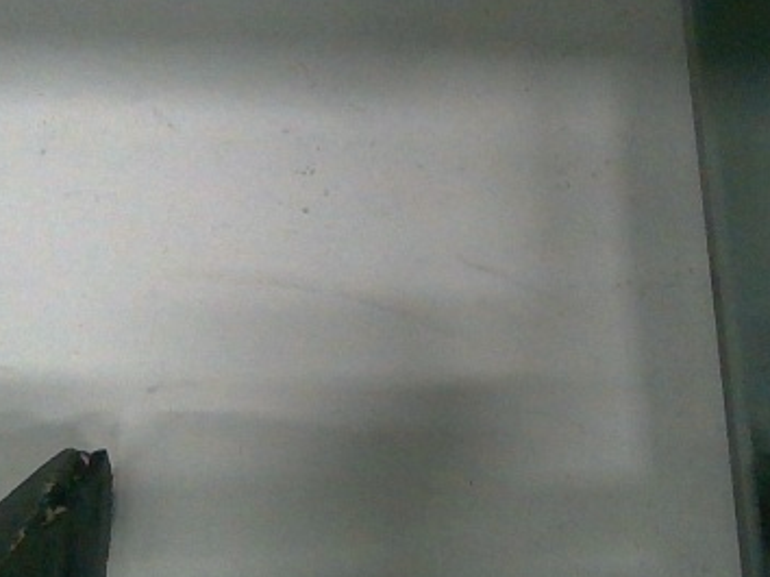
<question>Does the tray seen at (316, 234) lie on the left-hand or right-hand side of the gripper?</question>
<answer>Left</answer>
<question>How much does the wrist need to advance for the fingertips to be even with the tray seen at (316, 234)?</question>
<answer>0.024 meters</answer>
